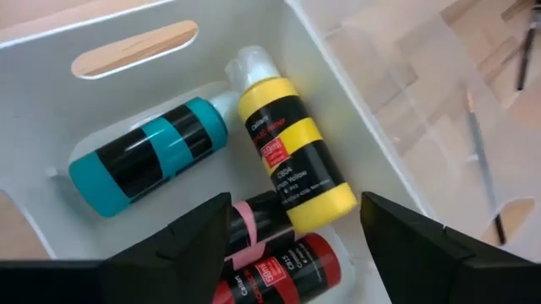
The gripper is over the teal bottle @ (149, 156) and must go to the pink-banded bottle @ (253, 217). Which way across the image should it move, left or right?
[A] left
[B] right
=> [B] right
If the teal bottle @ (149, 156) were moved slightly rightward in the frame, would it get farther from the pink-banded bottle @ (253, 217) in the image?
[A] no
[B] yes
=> [A] no
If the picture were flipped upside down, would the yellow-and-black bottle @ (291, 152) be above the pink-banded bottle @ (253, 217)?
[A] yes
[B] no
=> [B] no
